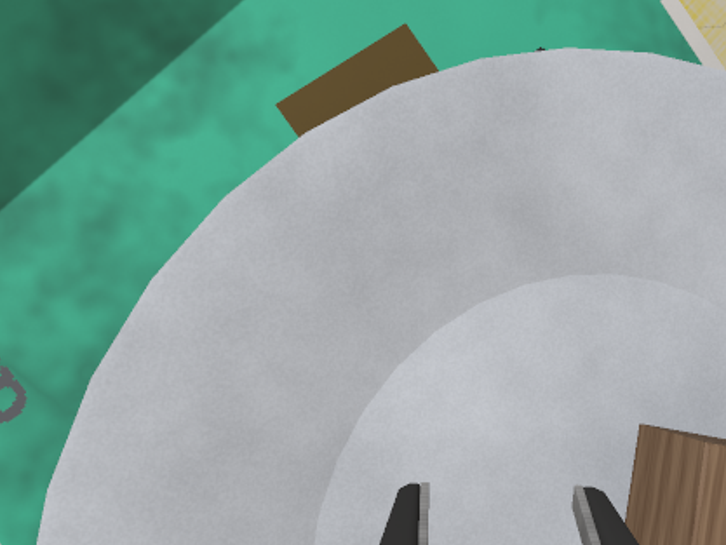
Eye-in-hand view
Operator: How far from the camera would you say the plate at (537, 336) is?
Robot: approximately 17.4 centimetres
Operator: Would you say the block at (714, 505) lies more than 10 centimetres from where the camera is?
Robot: yes
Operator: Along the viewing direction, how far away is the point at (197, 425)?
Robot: approximately 15.3 centimetres
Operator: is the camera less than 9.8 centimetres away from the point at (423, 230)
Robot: no
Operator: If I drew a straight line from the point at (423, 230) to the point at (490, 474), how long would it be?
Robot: approximately 6.4 centimetres
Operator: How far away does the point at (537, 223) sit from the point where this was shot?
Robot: approximately 17.1 centimetres
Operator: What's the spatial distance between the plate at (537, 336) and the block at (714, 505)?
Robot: approximately 5.6 centimetres
